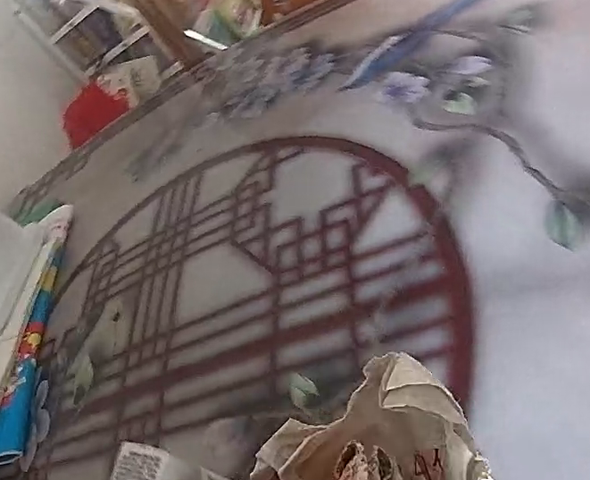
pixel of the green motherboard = not visible
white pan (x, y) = no white pan in this image
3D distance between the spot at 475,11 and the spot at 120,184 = 15.3 in
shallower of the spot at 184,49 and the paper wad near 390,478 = the paper wad near 390,478
